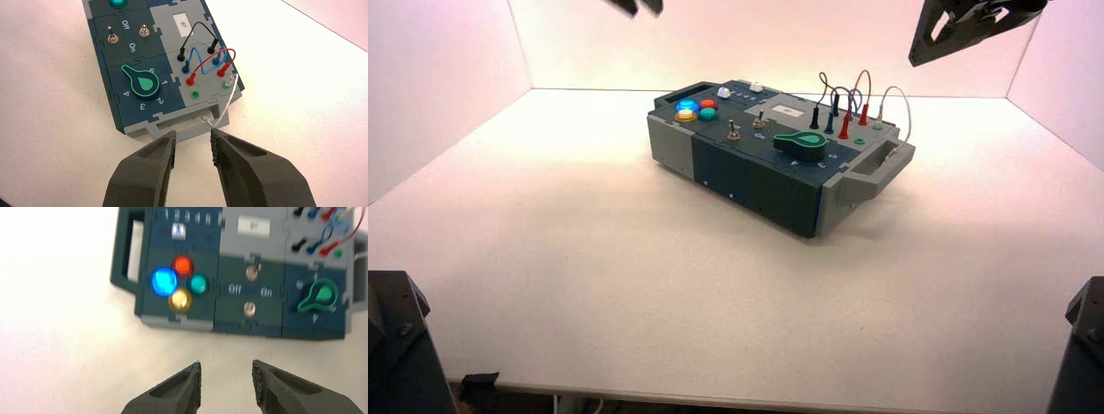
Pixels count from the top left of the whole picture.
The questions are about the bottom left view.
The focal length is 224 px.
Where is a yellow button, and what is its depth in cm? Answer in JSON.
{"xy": [179, 300], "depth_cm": 30.3}
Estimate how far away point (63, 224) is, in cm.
38.5
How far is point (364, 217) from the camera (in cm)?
44.4
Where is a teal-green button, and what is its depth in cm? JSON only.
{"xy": [198, 284], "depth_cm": 30.7}
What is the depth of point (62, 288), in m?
0.38
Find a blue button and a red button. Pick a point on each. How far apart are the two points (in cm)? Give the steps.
Blue button: at (164, 281), depth ≈ 30.3 cm
Red button: at (182, 266), depth ≈ 30.6 cm
Offset in the image plane ≈ 3.3 cm
Depth offset = 30.6 - 30.3 = 0.3 cm
Total distance = √(offset in the image plane² + depth offset²) = √(3.3² + 0.3²) = 3.3 cm
